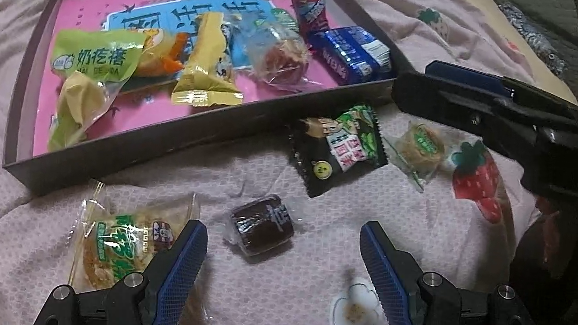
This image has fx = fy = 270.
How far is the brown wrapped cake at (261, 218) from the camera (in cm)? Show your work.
Physical size ≈ 2.6 cm
Endpoints: (254, 200), (273, 247)
Size in pixels = √((273 - 254)² + (247 - 200)²) = 51 px
Depth = focal length · physical size / size in pixels = 270 · 2.6 / 51 = 13.8 cm
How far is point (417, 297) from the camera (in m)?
0.068
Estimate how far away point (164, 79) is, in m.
0.173
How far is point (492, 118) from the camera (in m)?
0.078
